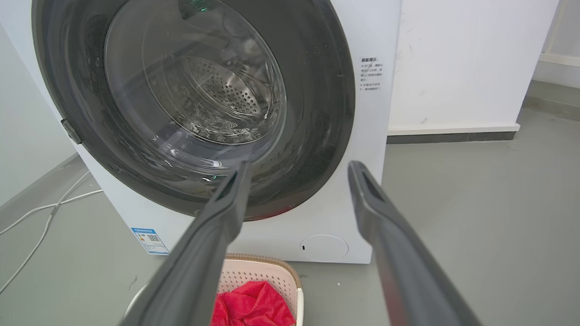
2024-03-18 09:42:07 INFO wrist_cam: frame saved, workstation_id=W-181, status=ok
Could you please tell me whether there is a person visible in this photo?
No, there isn't.
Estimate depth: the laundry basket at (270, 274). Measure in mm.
533 millimeters
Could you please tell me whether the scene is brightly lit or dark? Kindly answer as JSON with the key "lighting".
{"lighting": "brightly lit"}
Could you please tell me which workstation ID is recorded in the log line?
The workstation ID is W-181.
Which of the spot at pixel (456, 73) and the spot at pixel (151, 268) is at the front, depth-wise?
the spot at pixel (151, 268)
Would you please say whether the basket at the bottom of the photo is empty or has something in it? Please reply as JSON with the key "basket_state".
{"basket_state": "has something in it"}
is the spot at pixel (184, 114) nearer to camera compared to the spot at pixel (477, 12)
yes
